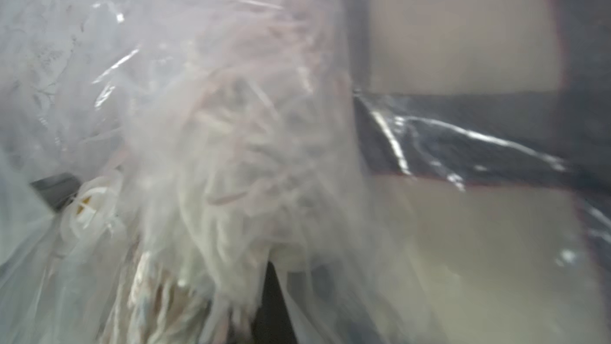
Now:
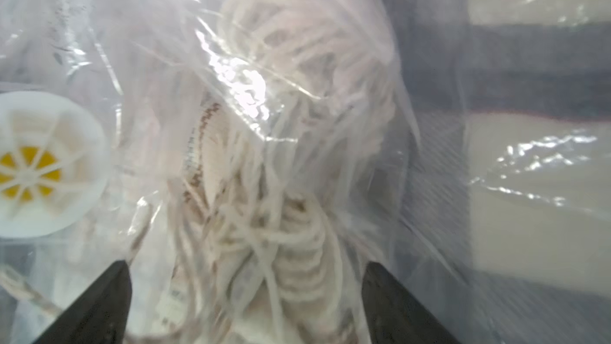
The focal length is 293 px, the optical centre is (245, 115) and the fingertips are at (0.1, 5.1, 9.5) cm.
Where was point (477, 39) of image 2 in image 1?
[376, 107]
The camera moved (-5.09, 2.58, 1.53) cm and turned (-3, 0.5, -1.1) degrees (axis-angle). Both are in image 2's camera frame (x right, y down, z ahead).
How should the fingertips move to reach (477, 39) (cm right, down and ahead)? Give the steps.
In image 1: (376, 107)
Lens distortion: small
With the camera's turn undone = (376, 107) rotated by (3, -0.5, 1.1) degrees = (374, 94)
Disparity in x = 374 - 477 = -103 px
Pixels from centre = 374 - 245 = 129 px
Depth = (focal length · move right - pixels from centre · move ahead) / disparity = (293 · (-5.09) - 129 · 1.53) / (-103) = (-1491.37 - 197.37) / (-103) = -1688.74 / (-103) = 16.4 cm
Right of the camera ≈ 13.0 cm
Down from the camera ≈ -4.0 cm
From the fingertips = (right, down, depth) - fingertips = (13.0, -4.0, 16.4) - (0.1, 5.1, 9.5) = (12.9, -9.1, 6.9) cm
Between the fingers? no
